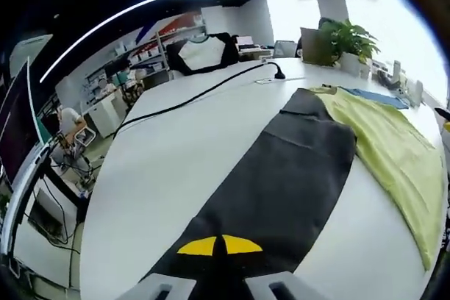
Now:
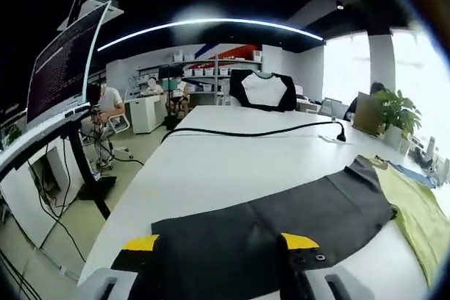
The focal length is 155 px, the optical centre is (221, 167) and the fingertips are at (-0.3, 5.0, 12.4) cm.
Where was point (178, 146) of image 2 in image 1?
[125, 139]
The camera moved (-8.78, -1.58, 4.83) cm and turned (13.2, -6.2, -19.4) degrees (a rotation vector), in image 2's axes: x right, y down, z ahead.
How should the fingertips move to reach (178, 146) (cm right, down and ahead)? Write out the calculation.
In image 1: (125, 139)
Lens distortion: too large to triangulate
Depth by eye ≈ 30.7 cm
Right of the camera ≈ -8.9 cm
Down from the camera ≈ -4.3 cm
From the fingertips = (right, down, depth) - fingertips = (-8.9, -4.3, 30.7) - (-0.3, 5.0, 12.4) = (-8.6, -9.3, 18.3) cm
Would closing now pinch that exact spot? no
